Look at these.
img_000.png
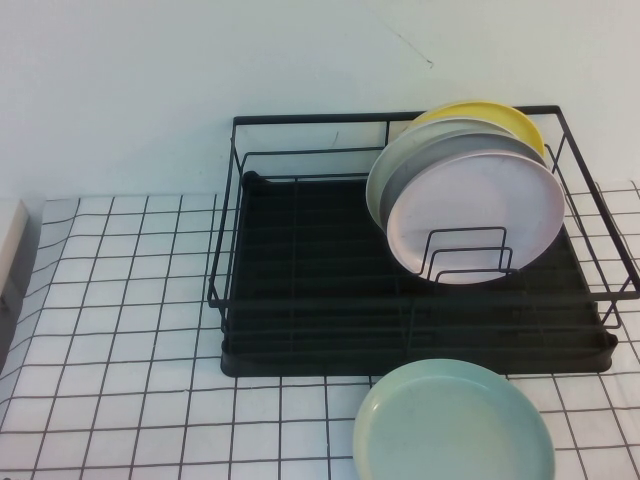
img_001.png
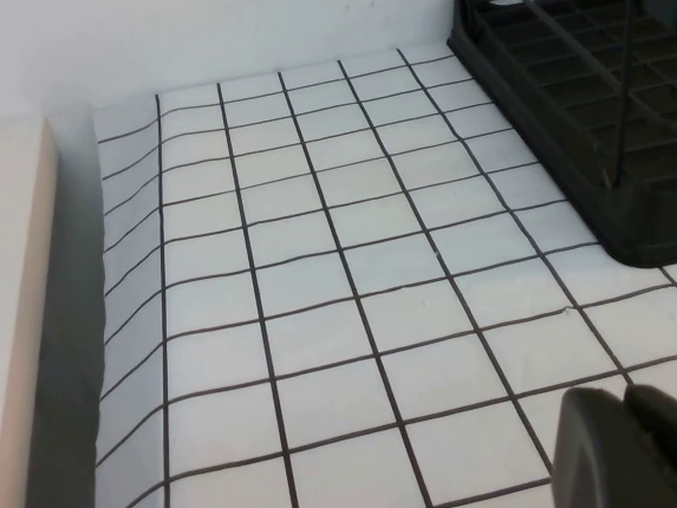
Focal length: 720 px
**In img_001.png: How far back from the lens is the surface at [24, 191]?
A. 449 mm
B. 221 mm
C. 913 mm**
A. 449 mm

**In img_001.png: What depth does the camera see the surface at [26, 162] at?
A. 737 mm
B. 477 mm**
B. 477 mm

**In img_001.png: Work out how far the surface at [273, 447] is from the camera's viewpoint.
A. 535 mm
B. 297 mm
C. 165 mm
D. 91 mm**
B. 297 mm

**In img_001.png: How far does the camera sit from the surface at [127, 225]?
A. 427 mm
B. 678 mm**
A. 427 mm

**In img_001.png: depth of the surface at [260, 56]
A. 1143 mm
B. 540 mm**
B. 540 mm

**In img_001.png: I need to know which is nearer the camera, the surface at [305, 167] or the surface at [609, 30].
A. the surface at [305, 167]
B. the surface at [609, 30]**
A. the surface at [305, 167]

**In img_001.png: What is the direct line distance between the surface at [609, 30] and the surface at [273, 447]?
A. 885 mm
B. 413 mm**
B. 413 mm

